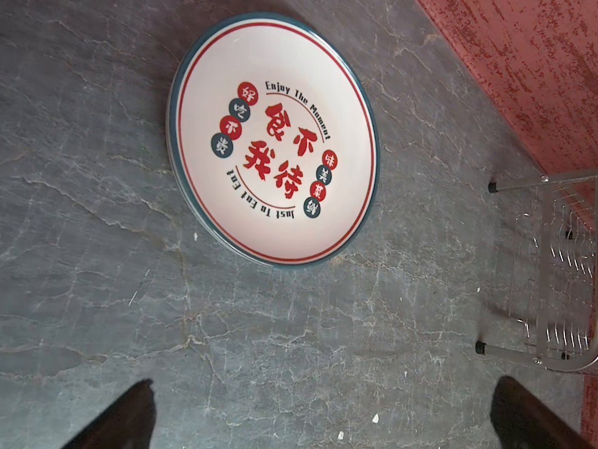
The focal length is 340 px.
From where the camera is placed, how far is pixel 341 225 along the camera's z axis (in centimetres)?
32.2

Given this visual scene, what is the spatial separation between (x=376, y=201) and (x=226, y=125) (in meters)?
0.19

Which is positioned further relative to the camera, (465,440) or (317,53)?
(465,440)

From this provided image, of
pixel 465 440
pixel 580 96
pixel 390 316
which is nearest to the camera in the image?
pixel 390 316

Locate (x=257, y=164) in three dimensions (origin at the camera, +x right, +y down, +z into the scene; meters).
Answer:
(-0.034, -0.048, 0.291)

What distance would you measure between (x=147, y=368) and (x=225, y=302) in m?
0.07

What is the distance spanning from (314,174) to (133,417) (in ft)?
0.83

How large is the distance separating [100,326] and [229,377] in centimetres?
10.4

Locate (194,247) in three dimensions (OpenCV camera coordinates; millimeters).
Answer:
(-81, 16, 279)

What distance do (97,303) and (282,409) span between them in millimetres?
175

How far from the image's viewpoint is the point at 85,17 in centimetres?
24.1

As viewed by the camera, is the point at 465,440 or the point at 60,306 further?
the point at 465,440

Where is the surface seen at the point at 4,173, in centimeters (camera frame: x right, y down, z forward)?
(-17.6, -3.0, 21.8)

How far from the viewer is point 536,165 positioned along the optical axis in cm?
62.3

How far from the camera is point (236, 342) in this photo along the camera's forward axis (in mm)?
294

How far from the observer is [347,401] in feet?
1.16

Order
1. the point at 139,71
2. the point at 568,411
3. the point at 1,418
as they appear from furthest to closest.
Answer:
the point at 568,411 > the point at 139,71 > the point at 1,418

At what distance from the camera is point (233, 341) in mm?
293

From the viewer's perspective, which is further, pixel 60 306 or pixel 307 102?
pixel 307 102

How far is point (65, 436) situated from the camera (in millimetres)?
233

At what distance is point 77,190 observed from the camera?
9.36 inches

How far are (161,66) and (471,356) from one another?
50.0cm

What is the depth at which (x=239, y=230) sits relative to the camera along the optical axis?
0.880 feet
